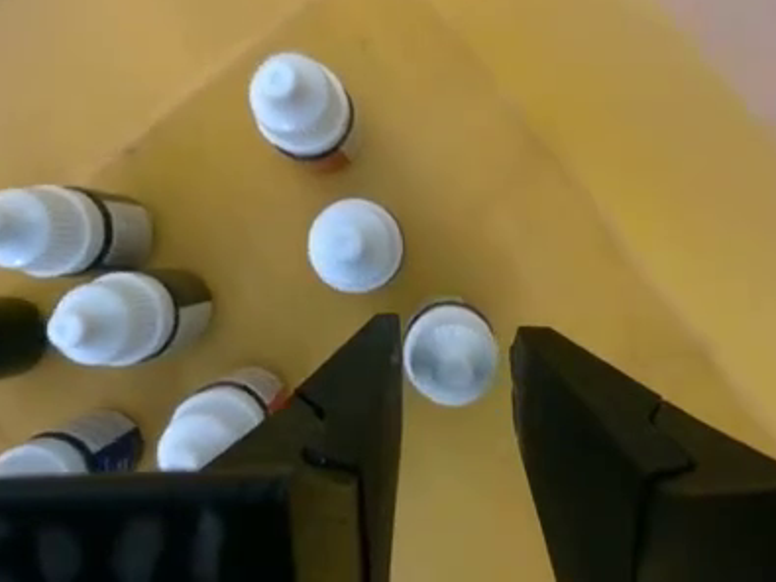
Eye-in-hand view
> Was the camera aimed too far left to have the small white-capped bottle located at <54, 231> centred?
No.
> Which side of the small white-capped bottle located at <54, 231> is the white cap located at <354, 231> on, left or right?
Right.
